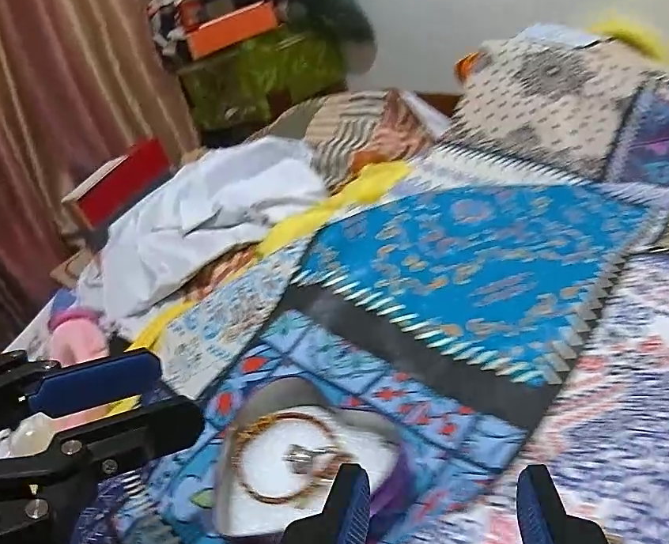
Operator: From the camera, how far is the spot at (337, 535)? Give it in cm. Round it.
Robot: 9 cm
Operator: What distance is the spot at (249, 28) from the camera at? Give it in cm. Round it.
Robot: 141 cm
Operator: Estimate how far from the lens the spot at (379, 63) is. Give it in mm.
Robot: 1727 mm
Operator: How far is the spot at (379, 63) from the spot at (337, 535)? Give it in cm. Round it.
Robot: 185 cm
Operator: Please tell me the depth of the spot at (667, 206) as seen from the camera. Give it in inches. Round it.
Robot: 15 in
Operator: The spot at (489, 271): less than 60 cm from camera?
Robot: yes
